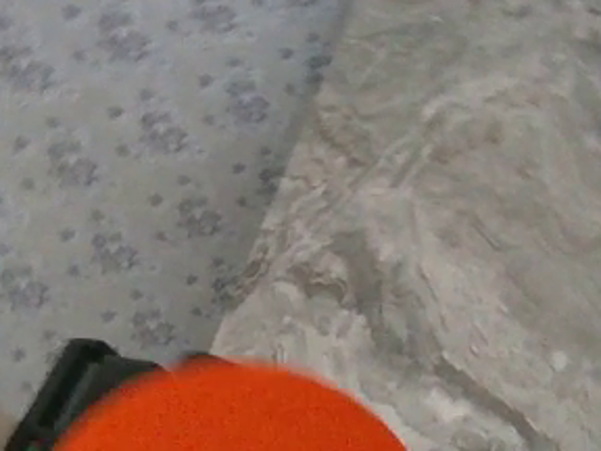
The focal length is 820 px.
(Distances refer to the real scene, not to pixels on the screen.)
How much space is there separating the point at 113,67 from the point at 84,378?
0.553 meters

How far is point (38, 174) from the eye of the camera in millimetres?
701

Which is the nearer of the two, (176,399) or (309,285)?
(176,399)

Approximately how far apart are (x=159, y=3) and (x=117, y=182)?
158 millimetres

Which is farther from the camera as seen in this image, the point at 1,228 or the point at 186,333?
the point at 186,333

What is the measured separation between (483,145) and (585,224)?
11.1 centimetres

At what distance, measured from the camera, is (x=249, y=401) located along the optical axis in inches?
3.95

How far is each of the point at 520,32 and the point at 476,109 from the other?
2.19 inches

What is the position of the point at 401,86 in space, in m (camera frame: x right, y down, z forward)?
(0.077, -0.104, 0.639)

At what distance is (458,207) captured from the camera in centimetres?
53.8

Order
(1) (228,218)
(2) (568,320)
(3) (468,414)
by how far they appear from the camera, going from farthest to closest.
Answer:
(1) (228,218) > (3) (468,414) > (2) (568,320)

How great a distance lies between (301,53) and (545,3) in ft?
0.978

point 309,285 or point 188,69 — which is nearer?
point 309,285

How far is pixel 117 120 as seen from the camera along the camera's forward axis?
0.725 meters

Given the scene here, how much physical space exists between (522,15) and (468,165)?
0.345 ft

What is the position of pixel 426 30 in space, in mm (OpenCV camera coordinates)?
(95, -146, 638)

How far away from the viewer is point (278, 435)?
0.098 m

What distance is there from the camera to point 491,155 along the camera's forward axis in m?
0.531

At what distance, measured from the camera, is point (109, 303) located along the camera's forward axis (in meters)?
0.752

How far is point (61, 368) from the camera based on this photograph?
201mm

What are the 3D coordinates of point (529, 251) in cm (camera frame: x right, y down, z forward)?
(13.3, 1.6, 47.7)

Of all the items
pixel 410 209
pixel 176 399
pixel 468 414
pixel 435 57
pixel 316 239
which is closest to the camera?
pixel 176 399

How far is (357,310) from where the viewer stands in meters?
0.585
